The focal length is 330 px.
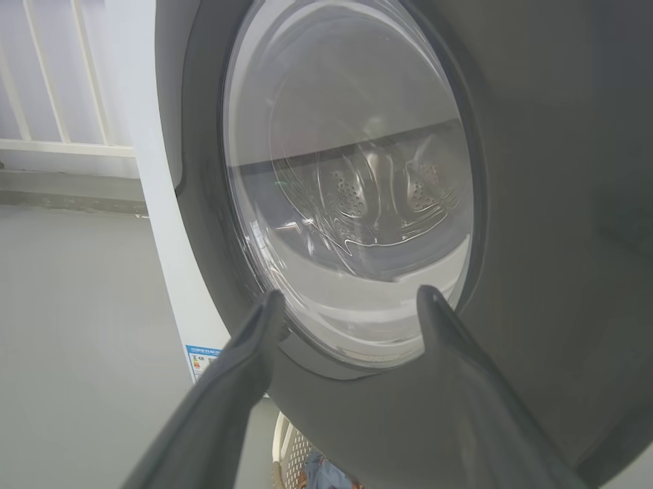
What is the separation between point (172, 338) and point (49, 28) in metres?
1.20

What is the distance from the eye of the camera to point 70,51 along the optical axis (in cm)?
124.5

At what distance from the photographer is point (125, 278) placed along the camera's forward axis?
103.2 cm

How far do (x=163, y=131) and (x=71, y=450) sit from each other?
54.7cm

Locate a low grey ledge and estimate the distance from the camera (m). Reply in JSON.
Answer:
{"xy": [47, 191], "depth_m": 1.445}

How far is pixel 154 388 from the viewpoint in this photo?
0.67m

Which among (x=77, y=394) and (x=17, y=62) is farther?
(x=17, y=62)

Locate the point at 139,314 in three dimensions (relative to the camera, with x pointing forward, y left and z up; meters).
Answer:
(0.880, 0.470, -0.180)

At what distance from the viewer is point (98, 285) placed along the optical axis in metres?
1.00

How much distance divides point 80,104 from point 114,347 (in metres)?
1.04

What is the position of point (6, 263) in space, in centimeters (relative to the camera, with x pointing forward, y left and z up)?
(108.5, 98.0, -6.0)

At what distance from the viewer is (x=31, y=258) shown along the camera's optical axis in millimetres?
1118

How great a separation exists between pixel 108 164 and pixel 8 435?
1266 mm

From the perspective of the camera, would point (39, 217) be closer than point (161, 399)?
No

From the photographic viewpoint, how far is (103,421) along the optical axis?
60.6 centimetres

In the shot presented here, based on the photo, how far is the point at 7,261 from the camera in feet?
3.60

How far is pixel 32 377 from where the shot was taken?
695 mm

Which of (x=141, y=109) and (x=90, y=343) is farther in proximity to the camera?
(x=90, y=343)
